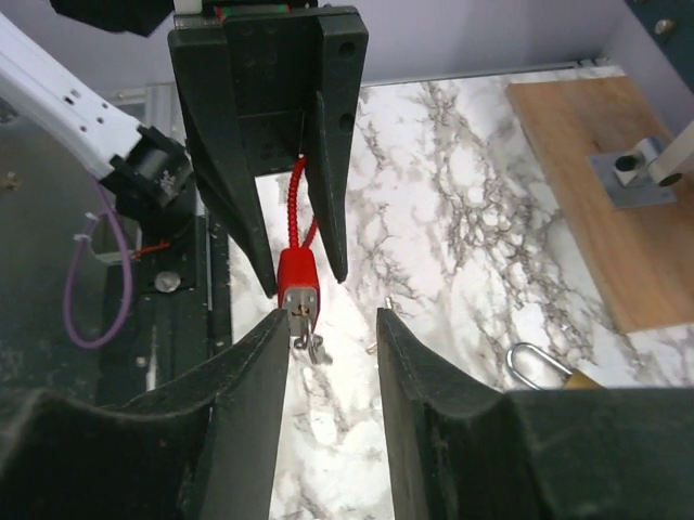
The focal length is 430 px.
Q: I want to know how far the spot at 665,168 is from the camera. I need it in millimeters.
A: 541 mm.
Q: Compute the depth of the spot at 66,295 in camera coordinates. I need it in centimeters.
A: 51.6 cm.
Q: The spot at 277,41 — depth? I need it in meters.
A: 0.184 m.
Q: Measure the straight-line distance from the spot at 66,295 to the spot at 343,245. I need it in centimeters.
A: 45.5 cm.
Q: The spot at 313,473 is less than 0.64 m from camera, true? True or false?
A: True.
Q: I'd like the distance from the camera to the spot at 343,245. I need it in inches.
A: 8.7 in.
